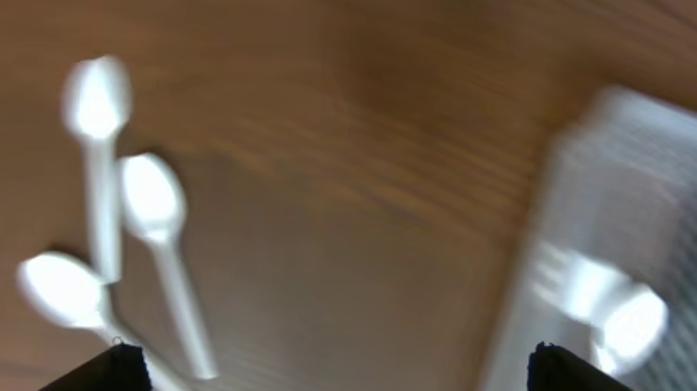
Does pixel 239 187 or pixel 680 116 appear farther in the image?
pixel 680 116

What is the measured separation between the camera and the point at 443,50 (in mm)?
394

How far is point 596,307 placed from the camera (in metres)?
0.384

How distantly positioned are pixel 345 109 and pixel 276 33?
79mm

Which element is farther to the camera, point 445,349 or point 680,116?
point 680,116

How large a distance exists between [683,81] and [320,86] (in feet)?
0.942

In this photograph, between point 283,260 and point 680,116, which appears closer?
point 283,260

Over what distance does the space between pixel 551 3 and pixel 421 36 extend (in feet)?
0.353

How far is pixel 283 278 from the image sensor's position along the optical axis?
37.1 centimetres

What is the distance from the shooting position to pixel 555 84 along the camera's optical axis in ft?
1.305

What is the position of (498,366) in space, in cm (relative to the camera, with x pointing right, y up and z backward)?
(11.0, -12.7, -37.7)

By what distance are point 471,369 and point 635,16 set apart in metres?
0.306

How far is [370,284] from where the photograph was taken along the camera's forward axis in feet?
1.231

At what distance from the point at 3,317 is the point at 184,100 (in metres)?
0.204

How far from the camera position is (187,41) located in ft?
1.249

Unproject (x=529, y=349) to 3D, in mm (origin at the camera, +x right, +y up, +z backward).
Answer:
(134, -115, -379)

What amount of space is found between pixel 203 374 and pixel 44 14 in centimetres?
29.6

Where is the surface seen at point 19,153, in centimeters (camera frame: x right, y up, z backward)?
(-24.4, 3.1, -36.5)

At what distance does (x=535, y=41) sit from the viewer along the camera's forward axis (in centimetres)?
40.0

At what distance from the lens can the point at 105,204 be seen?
14.37 inches

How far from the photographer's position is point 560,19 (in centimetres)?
40.2
